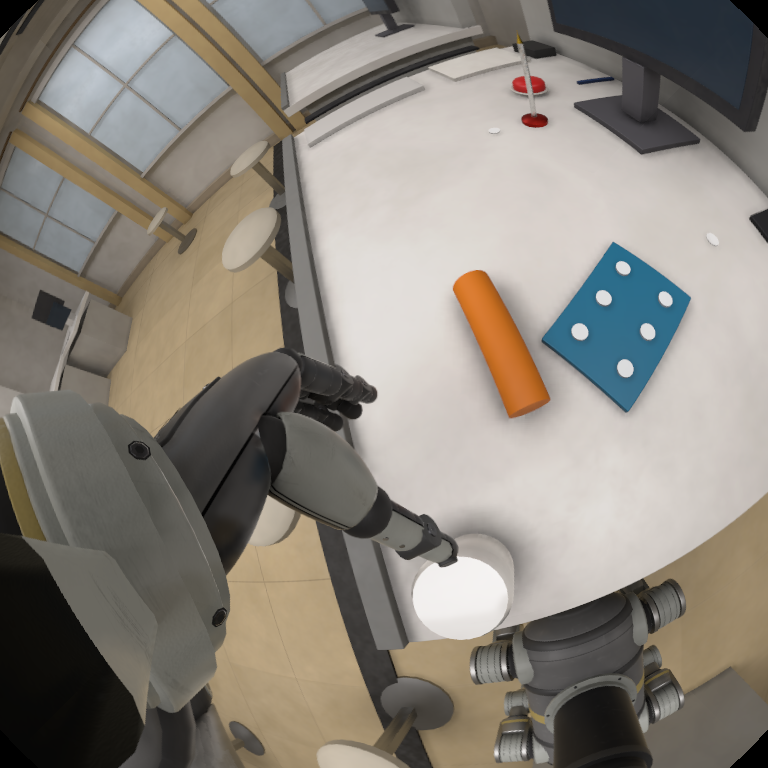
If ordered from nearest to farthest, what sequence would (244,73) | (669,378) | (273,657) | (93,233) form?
1. (669,378)
2. (273,657)
3. (244,73)
4. (93,233)

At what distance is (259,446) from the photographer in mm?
68

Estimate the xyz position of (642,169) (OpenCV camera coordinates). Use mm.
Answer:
(466, -387, 325)

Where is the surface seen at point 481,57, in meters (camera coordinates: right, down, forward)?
(0.320, -1.071, 0.577)

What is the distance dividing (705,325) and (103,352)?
4.644 m

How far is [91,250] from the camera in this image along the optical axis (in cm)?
273.7

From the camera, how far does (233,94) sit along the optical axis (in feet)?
6.627

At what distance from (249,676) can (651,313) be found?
7.781ft

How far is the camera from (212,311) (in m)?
2.076

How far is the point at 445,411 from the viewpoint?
0.383 meters

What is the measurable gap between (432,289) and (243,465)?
419 millimetres

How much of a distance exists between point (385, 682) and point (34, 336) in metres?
6.795

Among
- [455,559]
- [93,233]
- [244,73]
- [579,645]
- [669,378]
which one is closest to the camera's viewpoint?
[455,559]

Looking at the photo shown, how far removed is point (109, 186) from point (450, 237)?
4.573 meters

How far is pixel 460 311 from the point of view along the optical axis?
0.409 m

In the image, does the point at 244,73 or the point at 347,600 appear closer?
the point at 347,600

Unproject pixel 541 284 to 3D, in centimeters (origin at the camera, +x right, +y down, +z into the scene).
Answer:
(21.3, -13.4, 36.9)

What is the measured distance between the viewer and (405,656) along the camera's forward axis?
93.7cm

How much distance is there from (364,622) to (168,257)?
165.09 inches

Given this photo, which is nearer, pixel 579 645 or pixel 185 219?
pixel 579 645

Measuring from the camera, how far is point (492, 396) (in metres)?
0.363

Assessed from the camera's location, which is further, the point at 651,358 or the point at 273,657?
the point at 273,657

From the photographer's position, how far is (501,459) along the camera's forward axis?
0.339m
